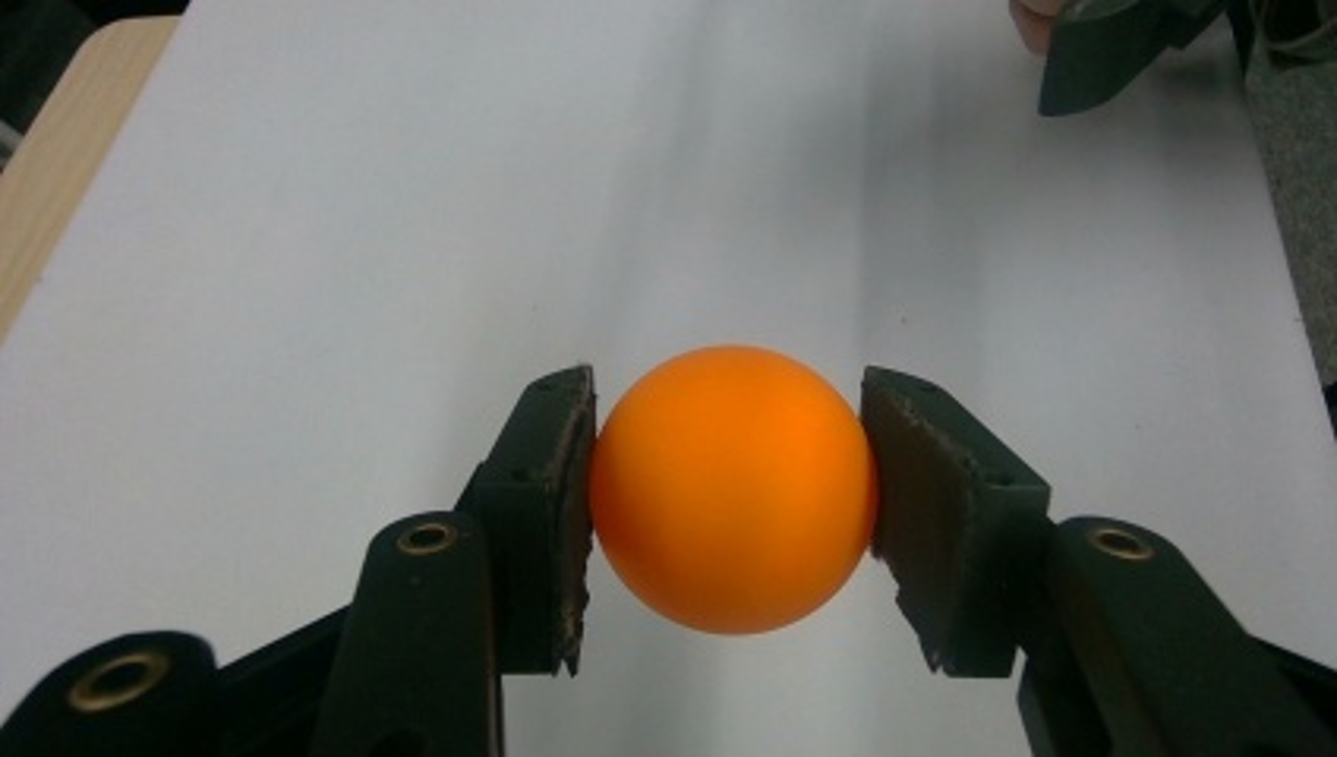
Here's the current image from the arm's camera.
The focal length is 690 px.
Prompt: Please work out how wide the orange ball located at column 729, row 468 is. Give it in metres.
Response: 0.033 metres

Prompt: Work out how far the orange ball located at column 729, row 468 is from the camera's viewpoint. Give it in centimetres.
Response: 7.2 centimetres

